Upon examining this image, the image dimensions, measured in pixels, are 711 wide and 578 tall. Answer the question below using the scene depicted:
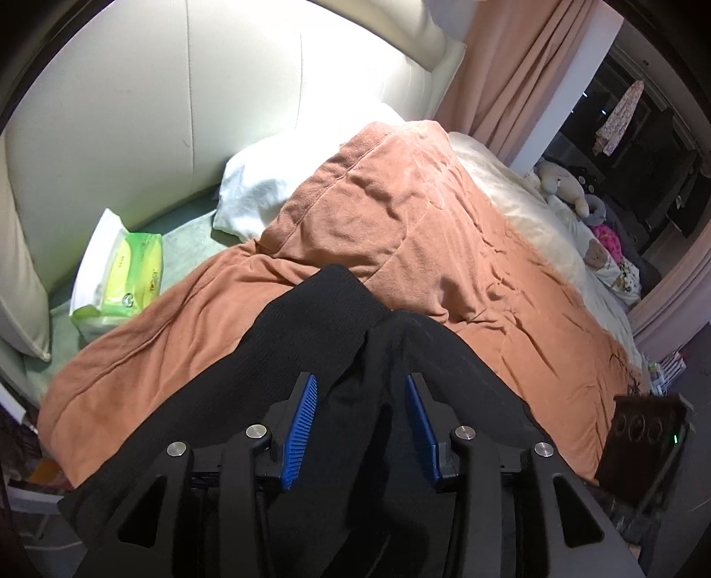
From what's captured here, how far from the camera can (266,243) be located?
325 millimetres

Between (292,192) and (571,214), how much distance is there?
150.6cm

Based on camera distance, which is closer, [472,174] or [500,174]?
[472,174]

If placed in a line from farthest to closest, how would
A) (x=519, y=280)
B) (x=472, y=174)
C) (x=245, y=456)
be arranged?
(x=472, y=174) > (x=519, y=280) > (x=245, y=456)

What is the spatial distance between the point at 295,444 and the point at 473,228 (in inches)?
20.20

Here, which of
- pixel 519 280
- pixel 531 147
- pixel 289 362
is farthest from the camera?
pixel 531 147

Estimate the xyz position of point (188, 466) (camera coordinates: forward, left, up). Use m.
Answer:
(0.056, 0.047, -0.044)

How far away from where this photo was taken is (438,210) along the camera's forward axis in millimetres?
359

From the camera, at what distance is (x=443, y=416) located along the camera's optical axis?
0.083m

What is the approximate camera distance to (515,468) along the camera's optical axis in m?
0.059

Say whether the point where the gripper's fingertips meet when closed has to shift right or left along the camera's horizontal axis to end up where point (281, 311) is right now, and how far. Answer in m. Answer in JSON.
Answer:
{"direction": "left", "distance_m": 0.050}

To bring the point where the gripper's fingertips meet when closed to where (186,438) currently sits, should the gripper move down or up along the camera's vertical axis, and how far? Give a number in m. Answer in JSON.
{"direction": "down", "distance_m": 0.032}

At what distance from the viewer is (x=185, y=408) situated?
0.382 feet

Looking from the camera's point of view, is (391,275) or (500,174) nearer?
(391,275)

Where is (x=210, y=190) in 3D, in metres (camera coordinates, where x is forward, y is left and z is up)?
(0.358, 0.230, 0.186)

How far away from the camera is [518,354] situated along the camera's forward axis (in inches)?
16.88

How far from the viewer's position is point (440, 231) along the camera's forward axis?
343 millimetres

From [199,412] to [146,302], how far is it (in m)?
0.170

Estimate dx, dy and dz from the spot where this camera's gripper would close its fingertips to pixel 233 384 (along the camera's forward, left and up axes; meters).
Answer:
(0.005, 0.067, -0.007)

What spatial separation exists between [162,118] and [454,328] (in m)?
0.477

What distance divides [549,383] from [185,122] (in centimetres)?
71.0

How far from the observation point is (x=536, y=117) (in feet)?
2.788

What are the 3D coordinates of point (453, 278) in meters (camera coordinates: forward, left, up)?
(0.350, -0.132, 0.039)

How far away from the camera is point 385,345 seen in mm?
173

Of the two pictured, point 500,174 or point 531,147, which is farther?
point 531,147

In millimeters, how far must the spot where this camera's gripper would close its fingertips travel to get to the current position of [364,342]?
49

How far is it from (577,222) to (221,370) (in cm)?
167.4
